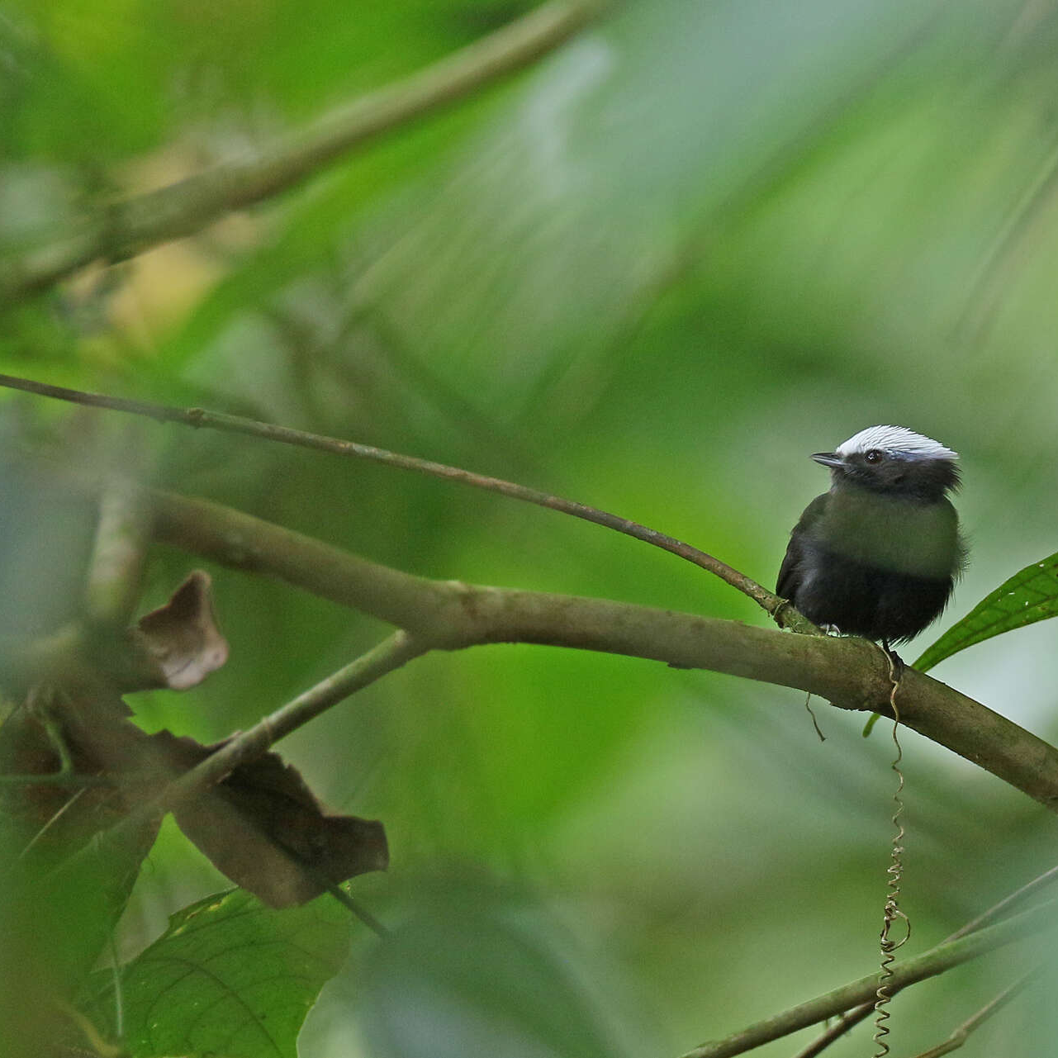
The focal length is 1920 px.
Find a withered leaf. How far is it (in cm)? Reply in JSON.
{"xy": [272, 828], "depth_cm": 64.7}
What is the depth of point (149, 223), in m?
0.970
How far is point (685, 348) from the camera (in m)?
0.838
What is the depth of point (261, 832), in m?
0.643
